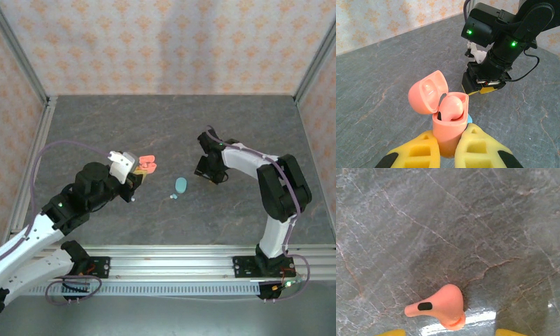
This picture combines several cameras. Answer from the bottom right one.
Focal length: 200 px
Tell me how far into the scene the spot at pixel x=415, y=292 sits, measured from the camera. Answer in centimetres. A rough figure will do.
It's about 10 centimetres away.
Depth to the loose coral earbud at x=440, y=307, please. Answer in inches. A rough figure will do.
Close to 3 inches.
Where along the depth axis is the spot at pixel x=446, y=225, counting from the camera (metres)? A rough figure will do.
Estimated at 0.09 metres.
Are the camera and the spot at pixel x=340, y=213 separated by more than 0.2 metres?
No.
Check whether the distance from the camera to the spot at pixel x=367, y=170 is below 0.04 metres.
No.
